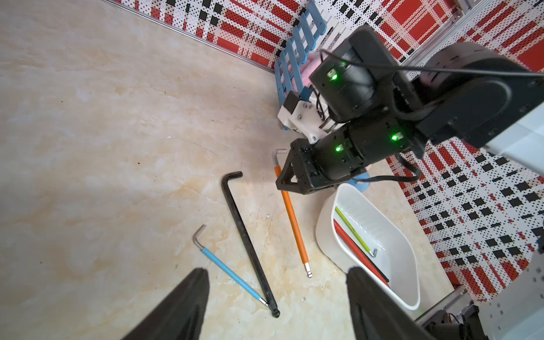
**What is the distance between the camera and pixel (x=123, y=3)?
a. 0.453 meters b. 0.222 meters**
a.

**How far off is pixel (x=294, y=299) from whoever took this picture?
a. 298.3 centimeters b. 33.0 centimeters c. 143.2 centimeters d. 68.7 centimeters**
b.

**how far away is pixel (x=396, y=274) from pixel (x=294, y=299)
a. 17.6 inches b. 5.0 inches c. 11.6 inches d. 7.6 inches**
c.

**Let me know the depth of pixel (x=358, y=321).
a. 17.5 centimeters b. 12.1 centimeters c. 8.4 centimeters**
c.

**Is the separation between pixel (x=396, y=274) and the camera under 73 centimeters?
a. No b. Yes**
b.

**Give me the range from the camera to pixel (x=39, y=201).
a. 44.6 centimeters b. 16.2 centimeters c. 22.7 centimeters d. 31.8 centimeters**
c.

